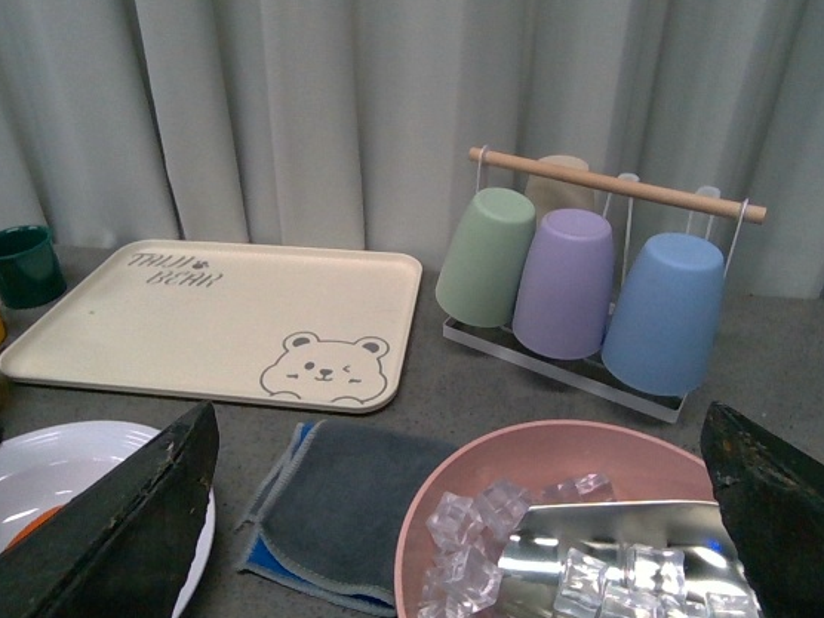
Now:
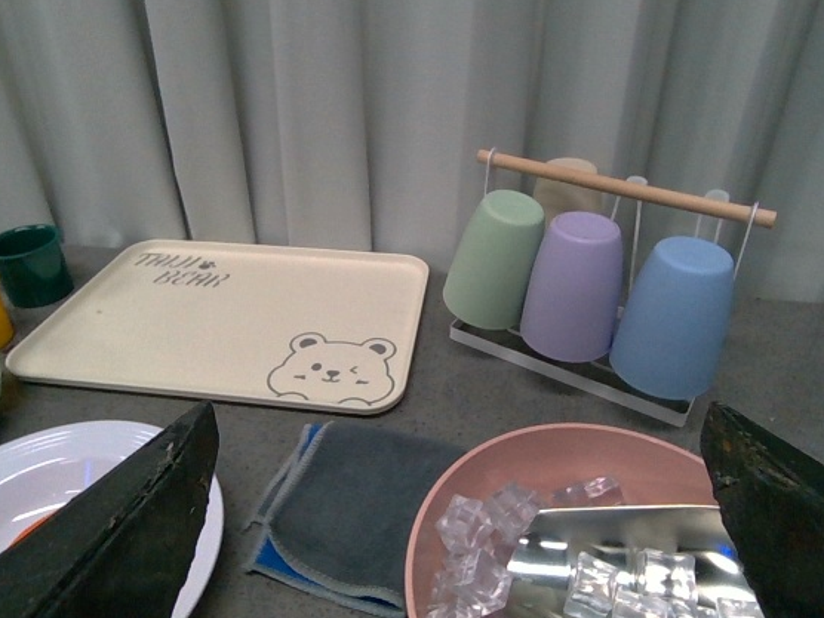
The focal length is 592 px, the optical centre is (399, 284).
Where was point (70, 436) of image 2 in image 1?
[61, 436]
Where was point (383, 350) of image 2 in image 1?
[376, 348]
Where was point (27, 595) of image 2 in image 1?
on the gripper
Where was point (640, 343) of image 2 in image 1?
[632, 339]
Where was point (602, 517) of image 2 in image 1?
[592, 514]
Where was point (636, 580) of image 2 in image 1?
[626, 575]
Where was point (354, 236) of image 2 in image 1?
[348, 235]
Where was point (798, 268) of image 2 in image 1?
[790, 265]
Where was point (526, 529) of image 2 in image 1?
[517, 526]
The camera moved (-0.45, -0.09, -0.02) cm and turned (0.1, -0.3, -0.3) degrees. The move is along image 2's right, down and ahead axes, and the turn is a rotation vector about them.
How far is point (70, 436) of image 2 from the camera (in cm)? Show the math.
In image 1: (61, 436)
Lens distortion: small
With the camera's turn undone = (61, 436) rotated by (-0.1, 0.3, 0.3) degrees = (64, 435)
Shift in x = 64 - 70 = -6 px, too small to triangulate
Estimated depth ~ 43.4 cm
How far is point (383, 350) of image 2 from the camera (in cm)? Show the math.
In image 1: (376, 348)
Lens distortion: small
With the camera's turn undone = (376, 348) rotated by (-0.1, 0.3, 0.3) degrees = (379, 349)
Shift in x = 379 - 383 = -4 px, too small to triangulate
Estimated depth ~ 57.8 cm
